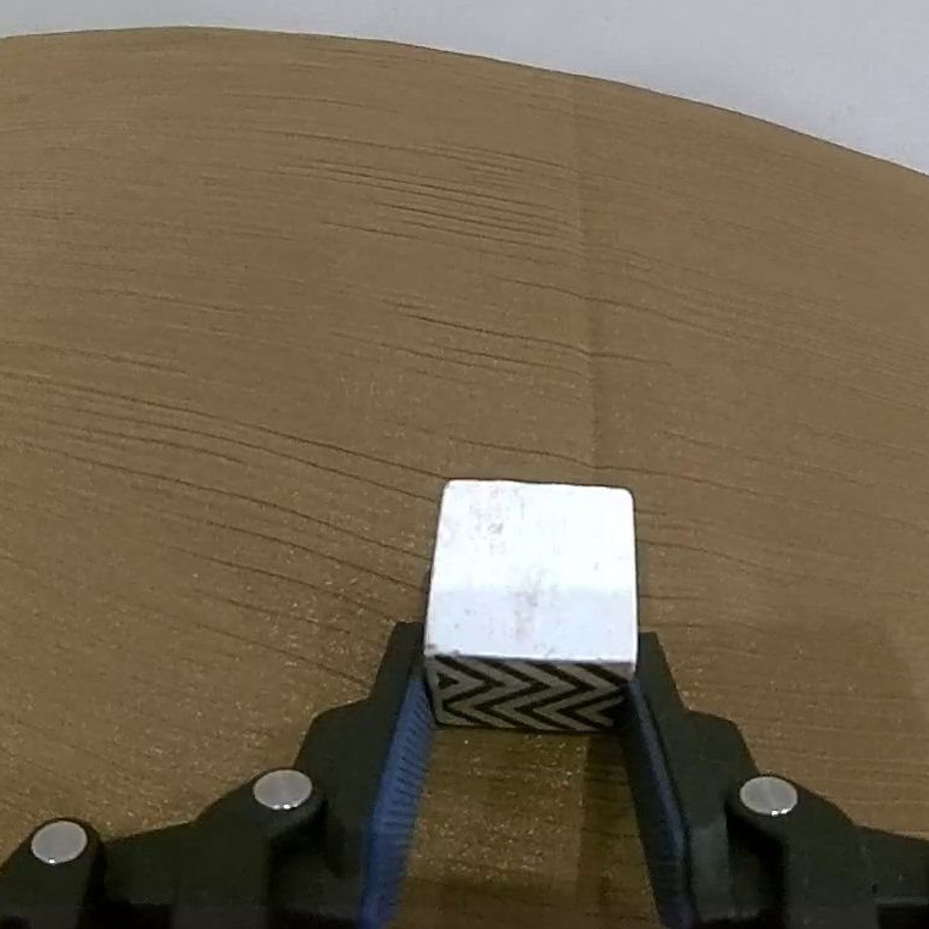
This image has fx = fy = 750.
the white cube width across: 30 mm
